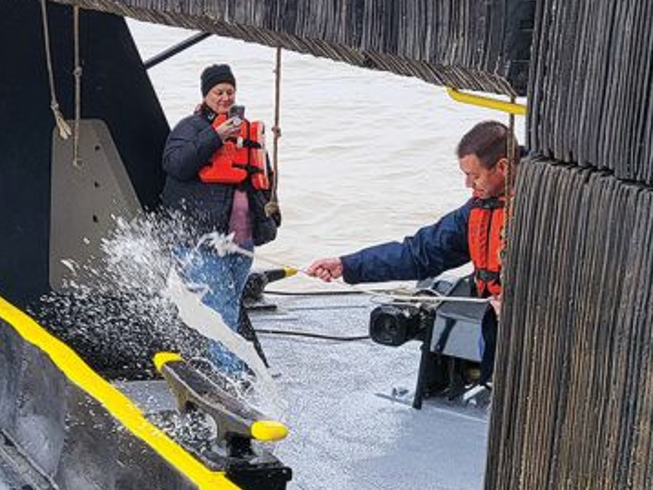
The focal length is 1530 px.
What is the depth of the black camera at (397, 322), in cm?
496.1
